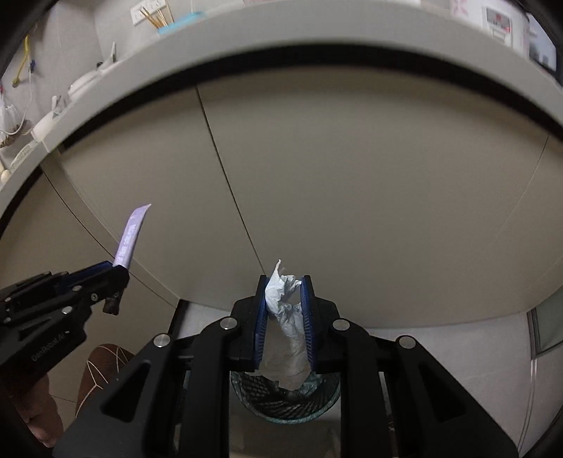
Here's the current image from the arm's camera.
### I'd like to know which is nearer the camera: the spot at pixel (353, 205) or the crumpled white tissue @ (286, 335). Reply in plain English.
That's the crumpled white tissue @ (286, 335).

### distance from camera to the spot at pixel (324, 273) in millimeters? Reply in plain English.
It's about 375 mm away.

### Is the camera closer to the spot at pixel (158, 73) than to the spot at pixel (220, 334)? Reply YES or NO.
NO

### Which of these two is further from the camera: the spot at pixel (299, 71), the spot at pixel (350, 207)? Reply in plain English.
The spot at pixel (350, 207), by depth.

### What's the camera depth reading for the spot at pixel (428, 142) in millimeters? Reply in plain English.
That's 157 mm.

